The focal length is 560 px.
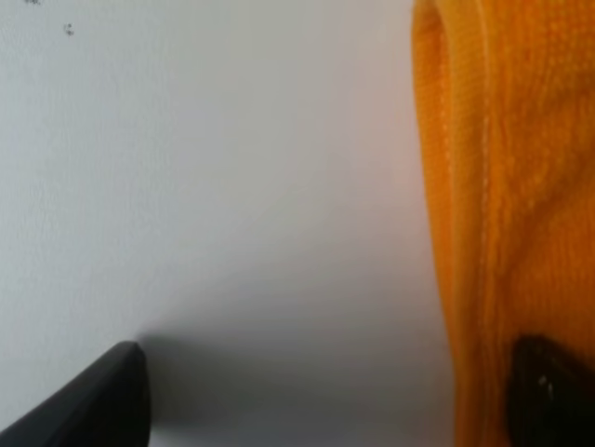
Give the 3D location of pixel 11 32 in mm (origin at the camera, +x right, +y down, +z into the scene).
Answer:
(-55, -37, 107)

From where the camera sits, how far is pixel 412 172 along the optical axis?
0.386ft

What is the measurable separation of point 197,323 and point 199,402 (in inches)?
0.72

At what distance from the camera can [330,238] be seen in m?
0.12

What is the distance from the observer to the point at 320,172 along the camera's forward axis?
0.12 metres

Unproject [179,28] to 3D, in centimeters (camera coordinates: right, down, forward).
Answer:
(-2.3, -3.8, 10.8)

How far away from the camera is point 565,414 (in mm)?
98

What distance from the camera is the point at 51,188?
112 millimetres

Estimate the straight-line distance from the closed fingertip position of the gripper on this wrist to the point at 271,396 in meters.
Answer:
0.01

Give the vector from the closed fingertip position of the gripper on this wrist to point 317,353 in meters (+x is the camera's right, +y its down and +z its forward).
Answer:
(0.000, -0.002, 0.000)

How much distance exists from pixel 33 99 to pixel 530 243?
9.9 centimetres

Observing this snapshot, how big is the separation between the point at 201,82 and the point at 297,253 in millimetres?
39

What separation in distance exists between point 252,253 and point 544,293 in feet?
0.19

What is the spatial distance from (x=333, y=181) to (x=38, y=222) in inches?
2.35

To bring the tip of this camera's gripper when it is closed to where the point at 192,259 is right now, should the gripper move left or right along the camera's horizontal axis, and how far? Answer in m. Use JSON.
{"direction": "left", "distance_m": 0.026}

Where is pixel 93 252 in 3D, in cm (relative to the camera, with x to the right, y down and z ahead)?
(-4.3, 0.5, 11.6)

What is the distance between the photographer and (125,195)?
0.11m

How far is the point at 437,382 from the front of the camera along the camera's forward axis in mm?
127

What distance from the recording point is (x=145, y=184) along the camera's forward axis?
0.11m

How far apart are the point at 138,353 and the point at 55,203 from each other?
3.4 centimetres

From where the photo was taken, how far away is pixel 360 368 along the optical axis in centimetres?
12.5
